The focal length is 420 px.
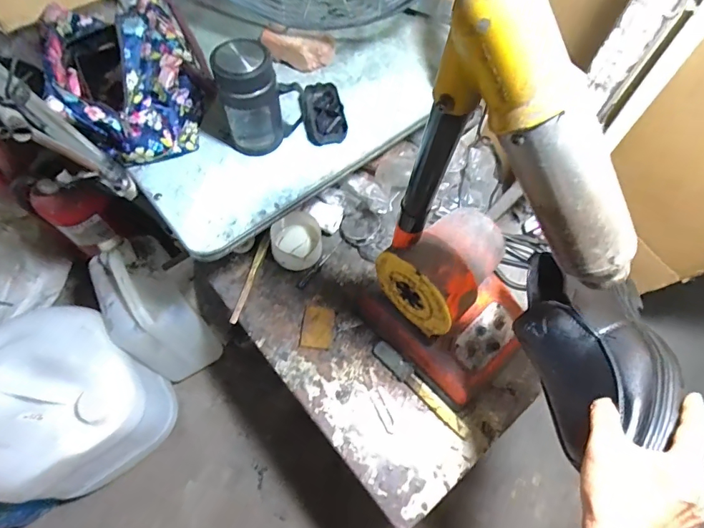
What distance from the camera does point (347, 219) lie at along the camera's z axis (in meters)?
0.776

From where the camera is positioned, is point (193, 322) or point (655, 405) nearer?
point (655, 405)

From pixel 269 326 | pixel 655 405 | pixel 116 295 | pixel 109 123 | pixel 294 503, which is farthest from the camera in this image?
pixel 294 503

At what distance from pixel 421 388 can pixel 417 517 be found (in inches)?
6.88

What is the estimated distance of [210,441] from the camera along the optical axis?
0.978 metres

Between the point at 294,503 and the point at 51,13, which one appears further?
the point at 294,503

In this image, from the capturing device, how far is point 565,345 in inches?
15.94

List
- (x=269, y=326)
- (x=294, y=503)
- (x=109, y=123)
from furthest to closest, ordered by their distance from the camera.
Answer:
(x=294, y=503) > (x=269, y=326) > (x=109, y=123)

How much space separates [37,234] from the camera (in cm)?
102.0

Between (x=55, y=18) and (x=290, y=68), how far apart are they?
328 mm

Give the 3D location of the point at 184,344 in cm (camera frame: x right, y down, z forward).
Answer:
(-35.4, 17.0, 88.3)

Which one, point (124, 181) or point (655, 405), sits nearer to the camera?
point (655, 405)

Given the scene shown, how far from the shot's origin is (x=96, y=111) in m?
0.525

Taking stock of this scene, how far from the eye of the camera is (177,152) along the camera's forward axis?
606 millimetres

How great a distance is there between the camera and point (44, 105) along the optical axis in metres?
0.486

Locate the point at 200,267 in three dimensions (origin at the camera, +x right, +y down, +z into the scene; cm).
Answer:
(-27.9, 0.6, 76.8)

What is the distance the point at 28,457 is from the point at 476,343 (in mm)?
731

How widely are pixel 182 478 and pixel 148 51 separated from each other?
0.871 meters

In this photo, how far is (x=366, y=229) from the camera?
2.484ft

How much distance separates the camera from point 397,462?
0.612 meters

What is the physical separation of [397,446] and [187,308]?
0.482 m

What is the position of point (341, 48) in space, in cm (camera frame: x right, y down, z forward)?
(-1.8, -37.7, 72.9)

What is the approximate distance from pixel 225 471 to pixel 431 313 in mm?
703
